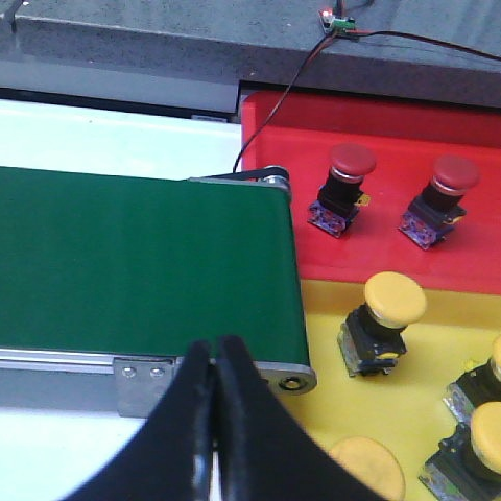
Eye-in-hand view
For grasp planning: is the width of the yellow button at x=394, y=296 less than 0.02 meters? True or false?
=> false
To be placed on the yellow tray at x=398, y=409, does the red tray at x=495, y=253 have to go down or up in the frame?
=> down
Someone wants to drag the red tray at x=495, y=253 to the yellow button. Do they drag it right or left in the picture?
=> left
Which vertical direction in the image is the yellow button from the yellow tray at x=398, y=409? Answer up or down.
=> up
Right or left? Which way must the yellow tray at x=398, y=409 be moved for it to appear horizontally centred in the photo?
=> left
